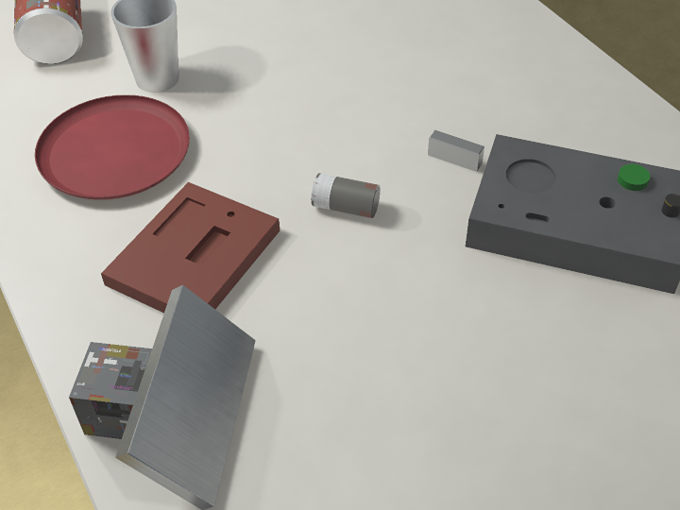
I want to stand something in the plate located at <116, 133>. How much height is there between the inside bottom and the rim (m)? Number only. 0.01
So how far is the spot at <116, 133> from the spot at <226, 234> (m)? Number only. 0.20
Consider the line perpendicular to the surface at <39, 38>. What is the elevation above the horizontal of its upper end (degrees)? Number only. 0
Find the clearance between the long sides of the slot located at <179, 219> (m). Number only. 0.02
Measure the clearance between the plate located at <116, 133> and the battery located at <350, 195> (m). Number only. 0.14
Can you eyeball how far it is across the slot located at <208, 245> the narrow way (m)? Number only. 0.02
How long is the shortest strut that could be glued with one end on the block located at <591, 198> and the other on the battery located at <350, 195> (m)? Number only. 0.09
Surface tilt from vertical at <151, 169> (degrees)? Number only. 90
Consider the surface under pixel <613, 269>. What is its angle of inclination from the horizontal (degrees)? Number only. 90
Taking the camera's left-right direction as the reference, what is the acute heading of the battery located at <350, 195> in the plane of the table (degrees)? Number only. 17
